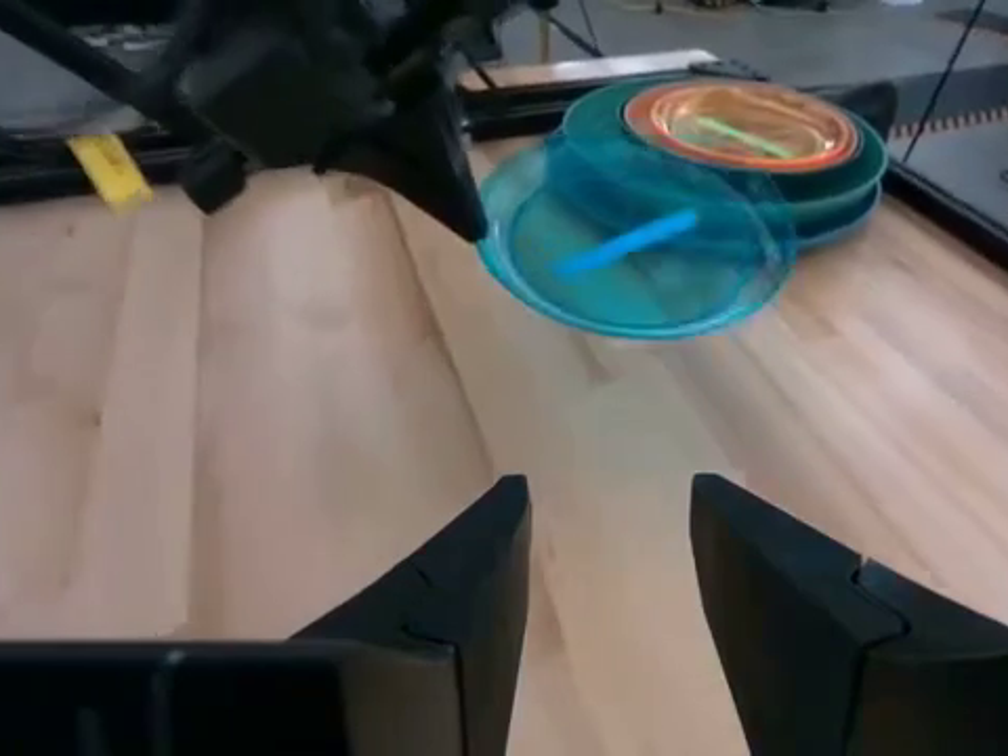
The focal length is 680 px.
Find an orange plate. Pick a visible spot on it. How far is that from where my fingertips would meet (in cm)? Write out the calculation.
Where the fingertips would meet: pixel (623, 499), depth ≈ 10.9 cm
Orange plate: pixel (740, 124), depth ≈ 54.5 cm
Forward = object depth − fingertip depth = 54.5 − 10.9 = 43.6 cm
Right of the fingertips ≈ 13.7 cm
Down from the fingertips ≈ -22.6 cm
Straight-line distance = √(forward² + right² + down²) = √(43.6² + 13.7² + (-22.6)²) = 51.0 cm
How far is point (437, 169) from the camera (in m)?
0.296
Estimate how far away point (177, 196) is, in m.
0.523
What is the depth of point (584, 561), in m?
0.294
